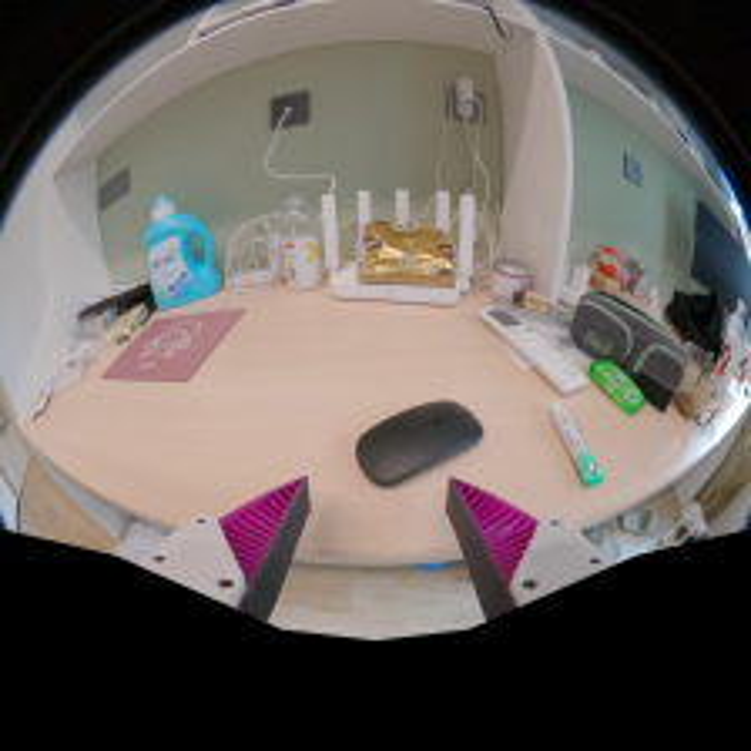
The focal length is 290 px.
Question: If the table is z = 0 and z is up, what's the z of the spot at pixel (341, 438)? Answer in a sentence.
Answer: Its height is 0.0 inches.

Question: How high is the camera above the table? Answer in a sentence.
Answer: The camera is at 8.1 inches.

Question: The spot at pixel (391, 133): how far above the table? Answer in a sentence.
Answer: It's 12.6 inches up.

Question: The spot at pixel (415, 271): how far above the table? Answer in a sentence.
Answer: Its height is 2.4 inches.

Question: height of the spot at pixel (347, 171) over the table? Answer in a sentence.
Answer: It's 9.0 inches up.

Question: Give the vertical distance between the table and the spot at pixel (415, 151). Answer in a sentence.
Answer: Its height is 10.9 inches.

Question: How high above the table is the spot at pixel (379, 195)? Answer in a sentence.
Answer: Its height is 6.7 inches.

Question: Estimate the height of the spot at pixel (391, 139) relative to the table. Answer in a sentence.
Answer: It's 12.0 inches up.

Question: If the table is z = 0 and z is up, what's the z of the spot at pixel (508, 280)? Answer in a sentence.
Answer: Its height is 2.0 inches.

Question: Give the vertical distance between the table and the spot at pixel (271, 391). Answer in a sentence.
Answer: It's 0.0 inches up.

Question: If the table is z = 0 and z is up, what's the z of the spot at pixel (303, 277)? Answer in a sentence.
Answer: It's 1.3 inches up.

